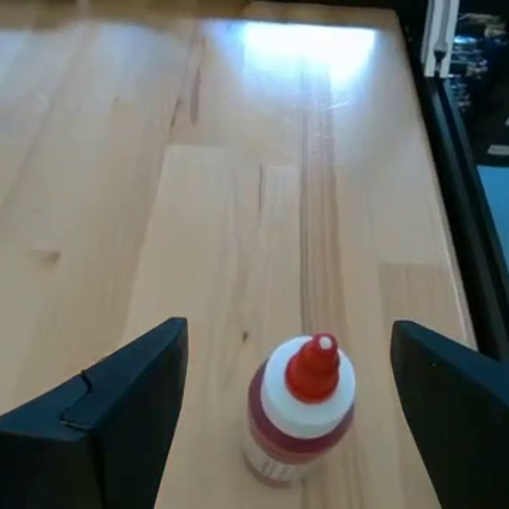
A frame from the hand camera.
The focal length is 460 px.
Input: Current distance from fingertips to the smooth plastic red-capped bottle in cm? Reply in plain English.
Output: Measured from the fingertips, the smooth plastic red-capped bottle is 2.3 cm away.
